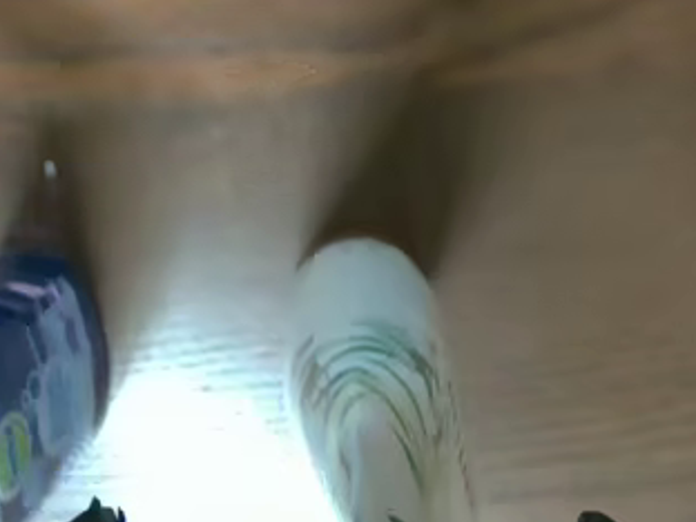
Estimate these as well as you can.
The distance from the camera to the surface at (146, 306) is 10.6 inches.
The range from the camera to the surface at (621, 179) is 10.4 inches.
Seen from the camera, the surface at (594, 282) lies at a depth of 10.7 inches.
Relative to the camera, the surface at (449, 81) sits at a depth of 10.1 inches.
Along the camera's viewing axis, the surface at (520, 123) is 10.2 inches out.
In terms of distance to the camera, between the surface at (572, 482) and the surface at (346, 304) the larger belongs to the surface at (572, 482).
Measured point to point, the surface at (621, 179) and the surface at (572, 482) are 4.8 inches apart.
